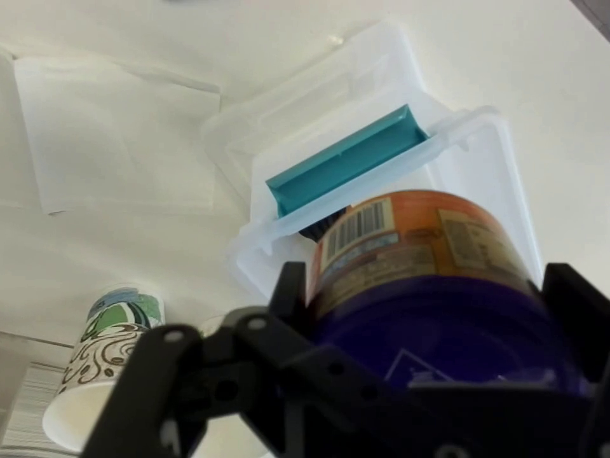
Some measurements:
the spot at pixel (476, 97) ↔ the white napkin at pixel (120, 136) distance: 269 mm.
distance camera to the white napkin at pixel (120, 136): 334 mm.
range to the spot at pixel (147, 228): 385 mm.
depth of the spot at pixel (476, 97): 363 mm.
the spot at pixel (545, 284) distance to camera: 155 mm.
